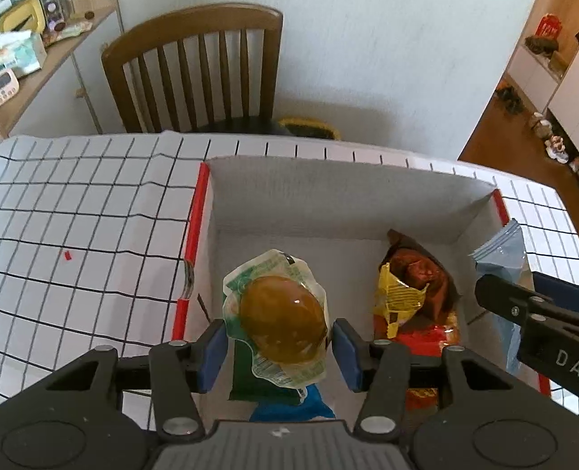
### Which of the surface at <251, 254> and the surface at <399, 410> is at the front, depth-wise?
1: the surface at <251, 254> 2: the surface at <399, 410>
2: the surface at <399, 410>

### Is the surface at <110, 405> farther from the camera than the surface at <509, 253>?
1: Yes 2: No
2: No

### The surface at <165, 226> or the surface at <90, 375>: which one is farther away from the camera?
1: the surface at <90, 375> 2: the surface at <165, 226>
2: the surface at <165, 226>

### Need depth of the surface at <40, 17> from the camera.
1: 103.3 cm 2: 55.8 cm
2: 55.8 cm

